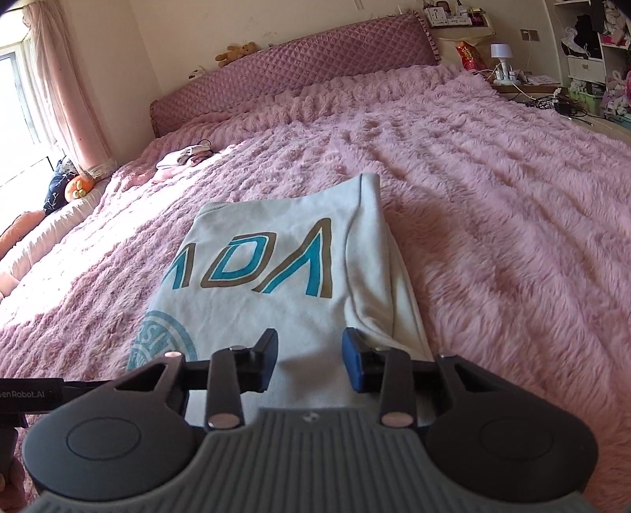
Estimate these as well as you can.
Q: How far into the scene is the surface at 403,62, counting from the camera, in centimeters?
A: 137.3
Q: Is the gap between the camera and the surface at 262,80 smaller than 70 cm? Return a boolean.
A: false
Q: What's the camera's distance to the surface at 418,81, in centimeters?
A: 109.0
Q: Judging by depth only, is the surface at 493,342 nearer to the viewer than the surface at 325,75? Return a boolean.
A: true
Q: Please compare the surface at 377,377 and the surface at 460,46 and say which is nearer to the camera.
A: surface at 377,377
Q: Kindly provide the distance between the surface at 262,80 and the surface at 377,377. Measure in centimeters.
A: 198.2
